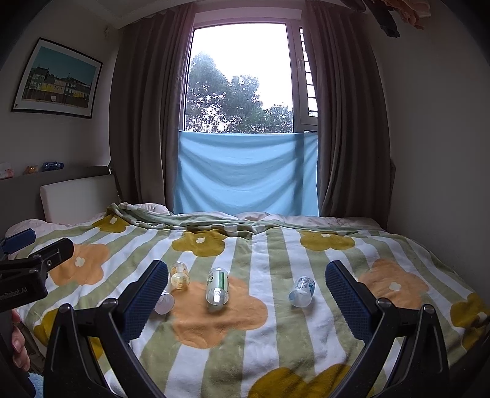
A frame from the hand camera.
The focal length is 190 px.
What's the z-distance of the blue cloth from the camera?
About 137.1 cm from the camera.
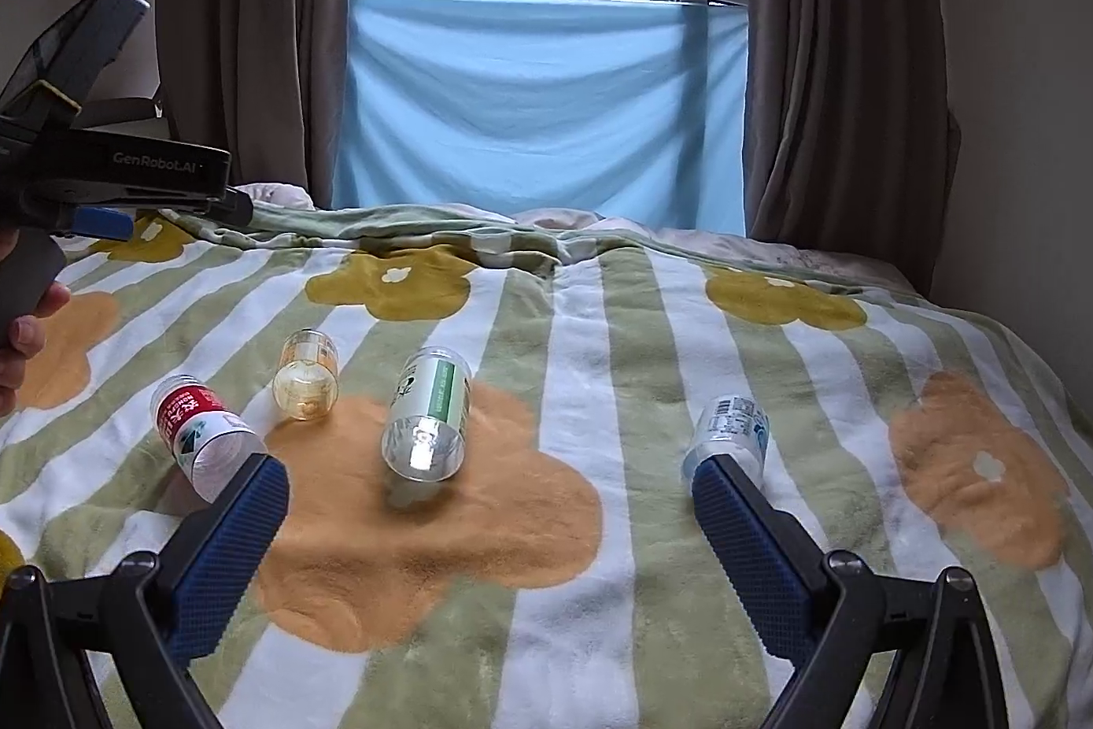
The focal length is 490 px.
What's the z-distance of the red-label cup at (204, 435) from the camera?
About 28.6 cm from the camera.
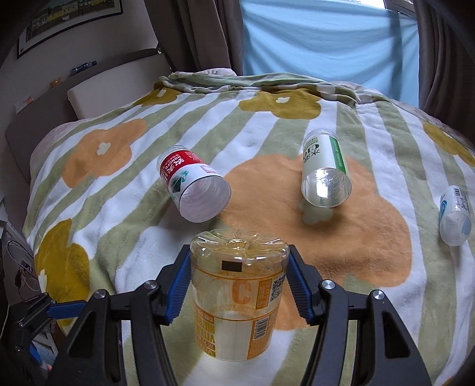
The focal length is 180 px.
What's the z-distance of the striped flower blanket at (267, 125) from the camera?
About 38.2 cm from the camera.
